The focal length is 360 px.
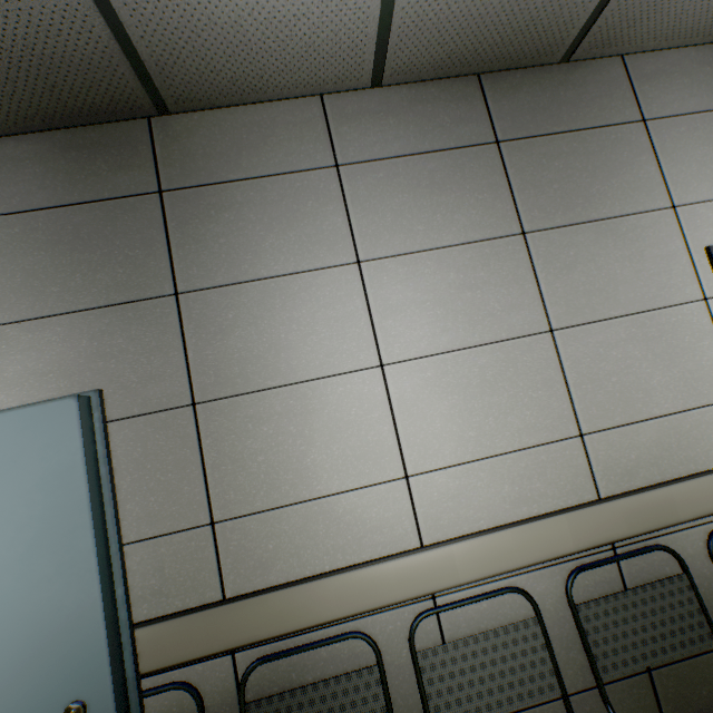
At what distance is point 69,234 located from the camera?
5.11 ft

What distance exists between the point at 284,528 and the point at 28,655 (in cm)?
87

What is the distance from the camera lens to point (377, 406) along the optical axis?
1.55 meters

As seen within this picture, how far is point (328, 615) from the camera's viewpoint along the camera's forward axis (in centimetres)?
138

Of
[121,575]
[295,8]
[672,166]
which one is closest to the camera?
[121,575]

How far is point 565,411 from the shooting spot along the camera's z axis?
1609 millimetres

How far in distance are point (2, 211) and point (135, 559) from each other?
1.59 meters

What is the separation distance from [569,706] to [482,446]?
0.97 m

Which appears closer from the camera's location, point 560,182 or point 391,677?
point 391,677

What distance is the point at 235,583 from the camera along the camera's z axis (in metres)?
1.42

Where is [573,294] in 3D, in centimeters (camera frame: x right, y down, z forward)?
(103, -29, 169)

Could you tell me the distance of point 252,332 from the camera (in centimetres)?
156

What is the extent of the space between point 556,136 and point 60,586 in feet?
9.21

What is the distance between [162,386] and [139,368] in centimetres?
12

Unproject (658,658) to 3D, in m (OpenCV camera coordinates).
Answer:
(1.17, 1.17, 1.38)

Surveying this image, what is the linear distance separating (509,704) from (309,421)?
129 cm

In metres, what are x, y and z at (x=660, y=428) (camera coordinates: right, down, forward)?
(1.39, 0.33, 1.63)

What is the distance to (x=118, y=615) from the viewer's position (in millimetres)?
1227

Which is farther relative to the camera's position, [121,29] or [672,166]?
[672,166]

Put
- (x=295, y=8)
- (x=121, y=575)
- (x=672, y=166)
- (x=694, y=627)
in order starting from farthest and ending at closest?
(x=672, y=166) → (x=694, y=627) → (x=295, y=8) → (x=121, y=575)

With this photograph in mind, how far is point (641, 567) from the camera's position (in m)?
1.54

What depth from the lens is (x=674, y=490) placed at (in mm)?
1549
